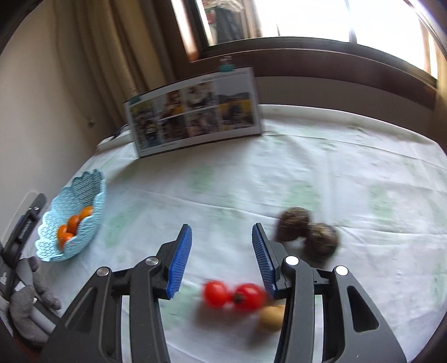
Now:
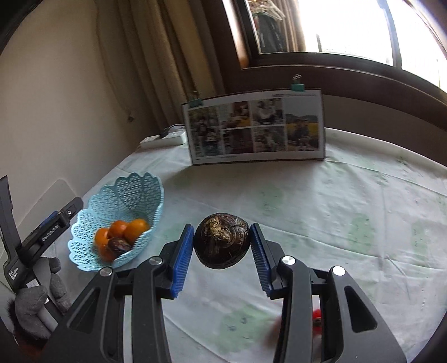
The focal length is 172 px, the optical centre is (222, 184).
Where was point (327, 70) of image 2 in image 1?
[274, 52]
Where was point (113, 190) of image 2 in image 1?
[71, 190]
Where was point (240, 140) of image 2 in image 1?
[176, 127]
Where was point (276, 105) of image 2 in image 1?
[208, 88]
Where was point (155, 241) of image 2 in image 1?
[103, 229]
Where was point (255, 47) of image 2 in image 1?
[205, 39]
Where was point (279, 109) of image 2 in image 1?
[210, 92]
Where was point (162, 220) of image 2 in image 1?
[107, 209]
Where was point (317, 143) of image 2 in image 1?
[252, 119]
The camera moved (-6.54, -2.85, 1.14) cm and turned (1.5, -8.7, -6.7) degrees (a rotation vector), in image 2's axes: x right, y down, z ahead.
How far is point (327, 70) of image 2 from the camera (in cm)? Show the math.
Match in image 1: (274, 52)
Lens distortion: too large to triangulate
Depth by eye ≈ 44.0 cm
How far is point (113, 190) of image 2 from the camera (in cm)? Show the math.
Match in image 1: (71, 190)
Lens distortion: too large to triangulate
Depth by eye ≈ 31.4 cm
